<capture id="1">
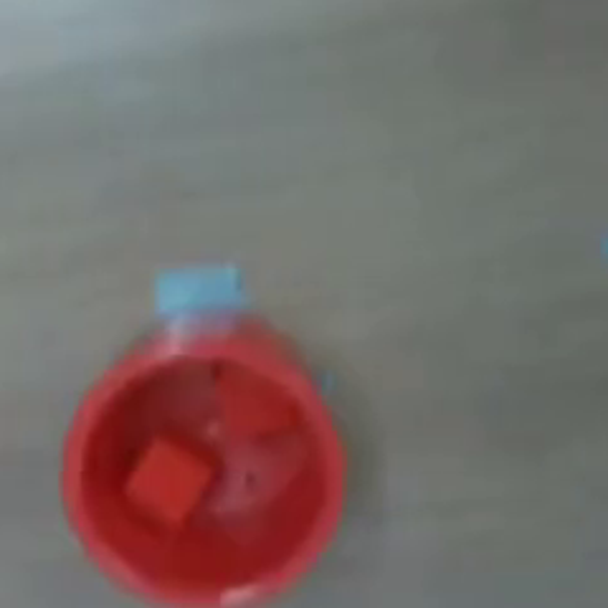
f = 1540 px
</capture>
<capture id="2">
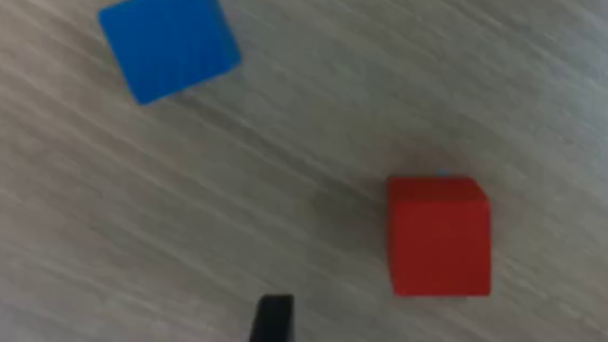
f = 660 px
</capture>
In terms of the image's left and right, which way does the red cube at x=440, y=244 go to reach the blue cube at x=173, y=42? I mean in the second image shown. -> left
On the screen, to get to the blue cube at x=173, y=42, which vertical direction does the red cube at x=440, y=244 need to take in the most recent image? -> up
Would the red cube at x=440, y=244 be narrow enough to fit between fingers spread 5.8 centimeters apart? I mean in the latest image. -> yes
